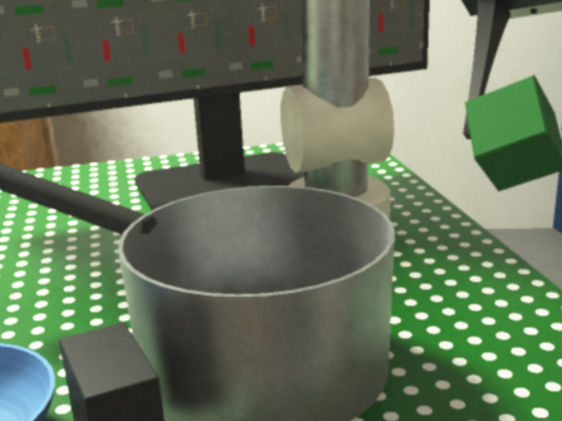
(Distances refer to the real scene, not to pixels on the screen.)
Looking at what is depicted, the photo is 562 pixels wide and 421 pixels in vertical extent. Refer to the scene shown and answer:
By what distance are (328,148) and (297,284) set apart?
18.7 centimetres

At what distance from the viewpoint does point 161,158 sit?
1.119 meters

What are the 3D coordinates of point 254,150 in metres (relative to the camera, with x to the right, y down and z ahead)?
(-0.040, -0.090, 1.140)

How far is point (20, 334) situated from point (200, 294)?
0.267 metres

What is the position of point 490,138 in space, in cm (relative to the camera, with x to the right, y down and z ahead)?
(12.8, -4.3, 46.3)

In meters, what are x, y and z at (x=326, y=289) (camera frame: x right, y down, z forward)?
(0.028, 0.050, 0.472)

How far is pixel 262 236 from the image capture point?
660 millimetres

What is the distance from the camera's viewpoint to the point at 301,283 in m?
0.669

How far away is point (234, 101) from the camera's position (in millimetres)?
967

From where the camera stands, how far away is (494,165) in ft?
1.542

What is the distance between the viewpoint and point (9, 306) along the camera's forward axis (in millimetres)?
709

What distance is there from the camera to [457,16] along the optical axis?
2817mm

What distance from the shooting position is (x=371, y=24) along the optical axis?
3.244 ft

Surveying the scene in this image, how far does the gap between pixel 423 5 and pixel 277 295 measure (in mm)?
658

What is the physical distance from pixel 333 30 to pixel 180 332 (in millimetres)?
397

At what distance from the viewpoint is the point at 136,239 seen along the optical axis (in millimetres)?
581
